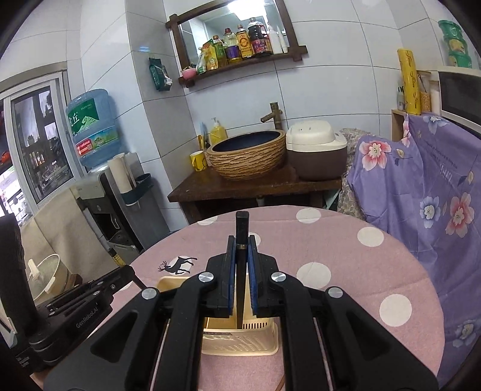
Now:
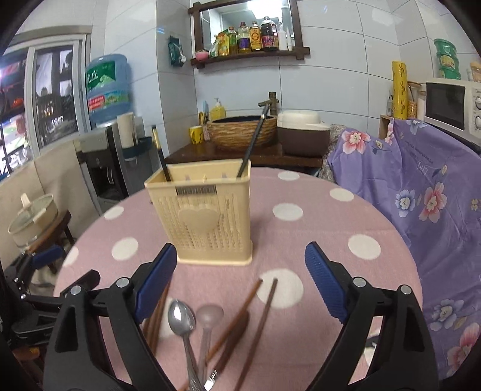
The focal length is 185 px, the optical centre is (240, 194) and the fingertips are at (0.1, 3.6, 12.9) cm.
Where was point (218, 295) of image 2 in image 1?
[247, 387]
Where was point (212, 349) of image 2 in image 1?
out of view
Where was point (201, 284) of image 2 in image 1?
[229, 376]
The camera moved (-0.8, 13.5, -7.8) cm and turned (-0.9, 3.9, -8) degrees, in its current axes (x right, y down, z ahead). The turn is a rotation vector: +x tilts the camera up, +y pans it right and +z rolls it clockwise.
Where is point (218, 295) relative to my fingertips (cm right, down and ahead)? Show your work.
Match in image 1: (247, 387)
Lens distortion: too large to triangulate
Depth ≈ 24.2 cm
Right of the camera ≈ -3.3 cm
Down from the camera ≈ 14.9 cm
From the fingertips = (right, down, depth) − fingertips = (-3.3, 14.9, 24.2) − (0.1, 3.6, 12.9) = (-3.4, 11.3, 11.3) cm
Between the fingers? no
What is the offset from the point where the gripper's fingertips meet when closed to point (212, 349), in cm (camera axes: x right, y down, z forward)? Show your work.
Match in image 1: out of view, so can't triangulate
Depth ≈ 16.5 cm
Right of the camera ≈ -3.4 cm
Down from the camera ≈ 19.0 cm
From the fingertips = (right, down, depth) − fingertips = (-3.4, 19.0, 16.5) − (0.1, 3.6, 12.9) = (-3.5, 15.4, 3.6) cm
Between the fingers? no
